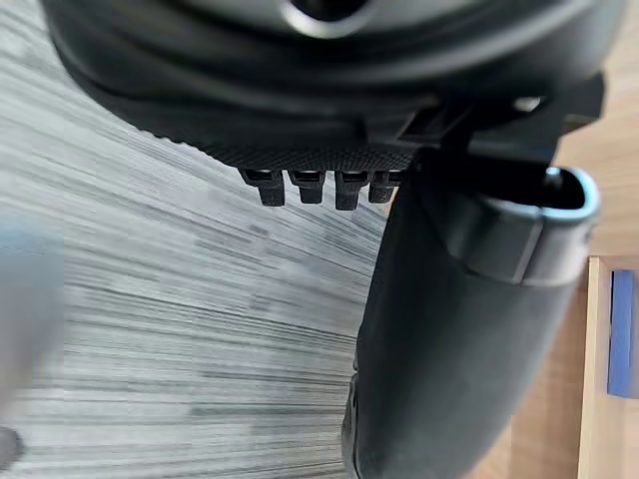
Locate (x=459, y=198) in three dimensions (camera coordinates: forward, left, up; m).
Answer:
(0.043, -0.018, 0.008)

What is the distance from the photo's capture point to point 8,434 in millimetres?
412

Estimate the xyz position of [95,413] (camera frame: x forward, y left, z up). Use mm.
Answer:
(480, 385, -260)

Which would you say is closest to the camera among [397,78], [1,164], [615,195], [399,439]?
[397,78]

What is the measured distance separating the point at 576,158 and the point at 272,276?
608 millimetres

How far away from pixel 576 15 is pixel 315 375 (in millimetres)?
795

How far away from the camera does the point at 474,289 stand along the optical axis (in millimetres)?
45

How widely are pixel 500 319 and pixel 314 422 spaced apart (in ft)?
2.671

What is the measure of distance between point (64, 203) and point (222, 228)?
0.245m

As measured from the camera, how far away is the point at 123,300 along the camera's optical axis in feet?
1.672

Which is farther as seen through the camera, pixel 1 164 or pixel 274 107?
pixel 1 164

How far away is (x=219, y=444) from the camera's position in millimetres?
600

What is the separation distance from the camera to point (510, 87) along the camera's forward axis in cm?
4.1

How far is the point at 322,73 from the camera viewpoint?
39 millimetres

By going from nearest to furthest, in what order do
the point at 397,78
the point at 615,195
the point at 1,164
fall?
the point at 397,78 < the point at 1,164 < the point at 615,195

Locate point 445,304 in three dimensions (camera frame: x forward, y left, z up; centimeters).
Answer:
(4.7, -1.8, -0.8)

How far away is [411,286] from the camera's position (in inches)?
2.01

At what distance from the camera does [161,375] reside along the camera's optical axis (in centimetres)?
54.1

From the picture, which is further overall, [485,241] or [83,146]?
[83,146]

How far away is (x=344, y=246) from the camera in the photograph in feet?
2.685

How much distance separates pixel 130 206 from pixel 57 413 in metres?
0.343

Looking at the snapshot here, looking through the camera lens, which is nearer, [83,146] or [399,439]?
[399,439]

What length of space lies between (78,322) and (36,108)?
336 millimetres
